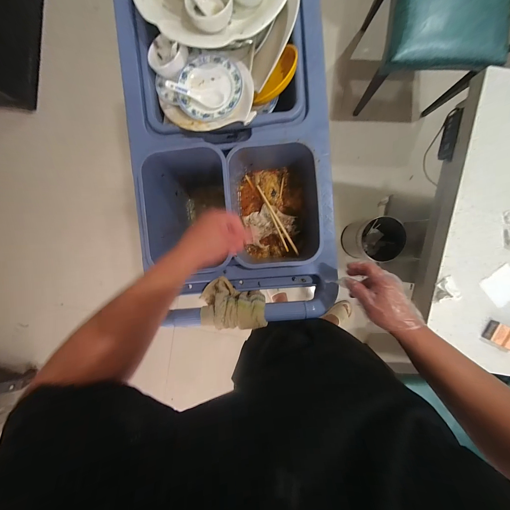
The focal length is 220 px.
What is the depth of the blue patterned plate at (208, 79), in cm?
50.3
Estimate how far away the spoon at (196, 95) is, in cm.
49.8
